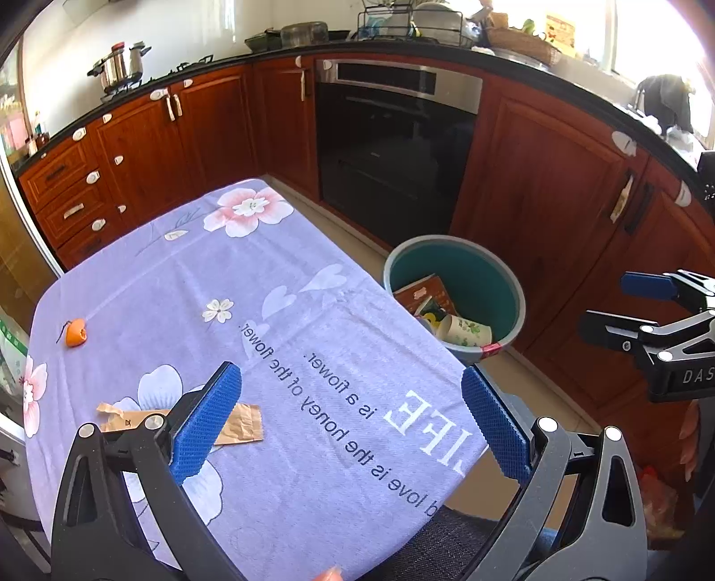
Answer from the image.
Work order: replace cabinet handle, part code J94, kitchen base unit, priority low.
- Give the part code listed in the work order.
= J94
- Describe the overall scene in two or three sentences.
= A gripper with blue pads reaches over a table with a lilac flowered cover in a kitchen. A small orange object and a torn strip of brown paper lie on the table, and a round bin with some rubbish in it stands beside it. Behind are reddish-brown cabinets with a dark countertop holding pots and other kitchen items.
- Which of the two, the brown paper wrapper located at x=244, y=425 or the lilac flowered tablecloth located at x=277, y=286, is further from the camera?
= lilac flowered tablecloth
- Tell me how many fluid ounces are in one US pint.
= There are 16 US fluid ounces in one US pint.
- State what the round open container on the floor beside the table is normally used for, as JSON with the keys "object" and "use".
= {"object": "waste bin", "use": "holding rubbish until it is thrown out"}
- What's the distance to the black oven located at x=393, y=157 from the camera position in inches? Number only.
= 27.6
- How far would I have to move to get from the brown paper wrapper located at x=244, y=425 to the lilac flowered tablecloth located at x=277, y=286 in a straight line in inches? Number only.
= 6.4
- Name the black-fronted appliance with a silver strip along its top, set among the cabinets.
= A built-in oven or similar appliance
